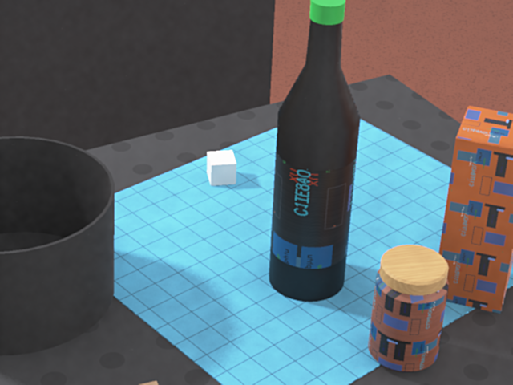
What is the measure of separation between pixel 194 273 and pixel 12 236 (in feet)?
0.643

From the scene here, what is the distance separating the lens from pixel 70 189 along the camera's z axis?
119.5 centimetres

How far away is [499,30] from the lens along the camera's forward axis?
3891mm

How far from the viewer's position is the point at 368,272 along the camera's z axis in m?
1.207

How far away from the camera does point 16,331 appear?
3.490 ft

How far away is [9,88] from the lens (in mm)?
1655

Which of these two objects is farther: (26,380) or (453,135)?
(453,135)

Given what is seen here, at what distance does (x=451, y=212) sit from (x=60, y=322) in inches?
14.79

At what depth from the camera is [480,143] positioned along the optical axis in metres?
1.070

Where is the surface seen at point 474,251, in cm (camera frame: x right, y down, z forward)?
(20.7, 5.6, 113.0)

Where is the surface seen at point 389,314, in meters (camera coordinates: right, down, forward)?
(0.117, 0.107, 1.046)

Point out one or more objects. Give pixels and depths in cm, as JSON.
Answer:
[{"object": "block", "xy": [221, 168], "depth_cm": 132.1}, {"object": "box", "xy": [480, 211], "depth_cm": 110.6}]

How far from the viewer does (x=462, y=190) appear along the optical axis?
3.611 feet

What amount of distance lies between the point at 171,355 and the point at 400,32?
2.892 meters

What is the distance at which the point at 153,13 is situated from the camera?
1718 millimetres

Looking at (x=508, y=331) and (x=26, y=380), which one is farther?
(x=508, y=331)

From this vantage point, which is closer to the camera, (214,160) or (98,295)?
(98,295)

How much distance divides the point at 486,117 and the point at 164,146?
1.433 feet
